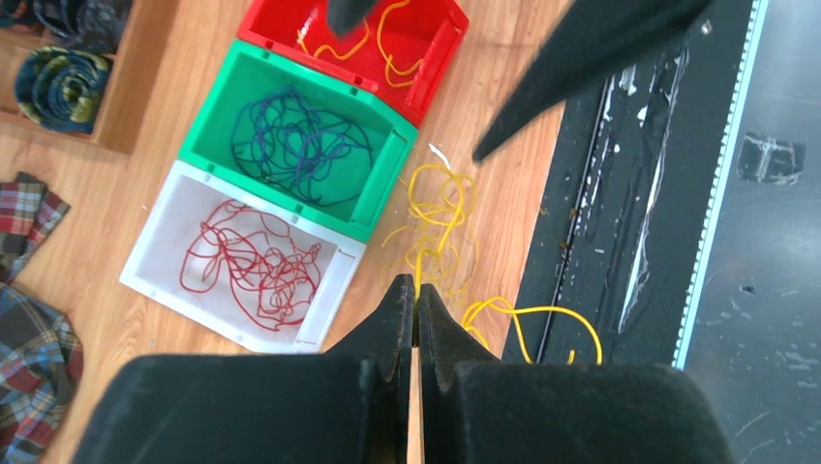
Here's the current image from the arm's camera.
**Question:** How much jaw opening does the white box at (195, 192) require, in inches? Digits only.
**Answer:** 4.6

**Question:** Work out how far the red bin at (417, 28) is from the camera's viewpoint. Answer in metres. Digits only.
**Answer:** 0.436

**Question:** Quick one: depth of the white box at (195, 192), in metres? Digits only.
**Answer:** 0.389

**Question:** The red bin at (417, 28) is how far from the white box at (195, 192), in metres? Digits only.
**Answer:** 0.278

